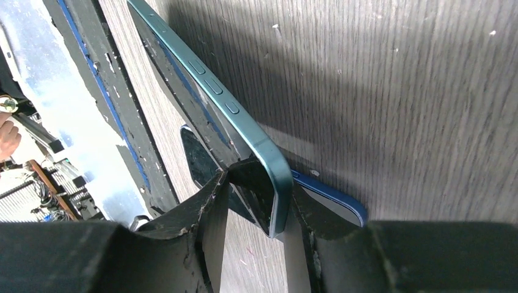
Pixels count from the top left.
Q1. Looking at the gripper, is the teal phone off to its left or its right?
A1. left

Q2. how far ahead of the gripper tips is the teal phone along its axis
A2. roughly 1.1 cm

